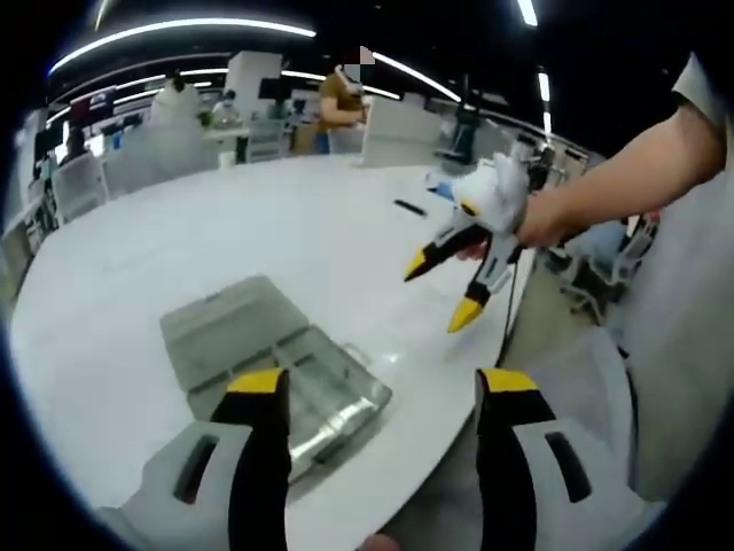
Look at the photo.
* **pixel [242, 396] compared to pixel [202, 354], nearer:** Pixel [242, 396]
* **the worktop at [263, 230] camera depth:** 484mm
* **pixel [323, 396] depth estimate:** 230mm
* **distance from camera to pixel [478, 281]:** 258mm
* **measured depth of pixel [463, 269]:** 498mm
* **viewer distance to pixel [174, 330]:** 208mm
